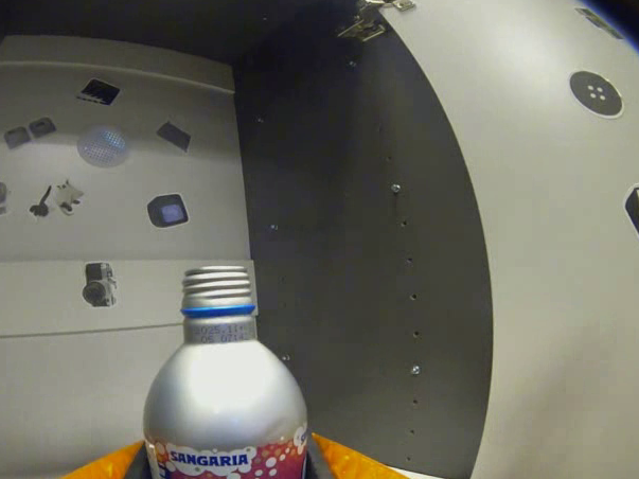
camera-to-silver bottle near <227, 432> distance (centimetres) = 8
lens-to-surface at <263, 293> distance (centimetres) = 40
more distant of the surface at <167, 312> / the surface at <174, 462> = surface at <167, 312>
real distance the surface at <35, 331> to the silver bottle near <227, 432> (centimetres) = 26
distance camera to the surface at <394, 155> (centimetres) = 29
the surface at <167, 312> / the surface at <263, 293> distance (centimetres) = 12
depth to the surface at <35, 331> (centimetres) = 21
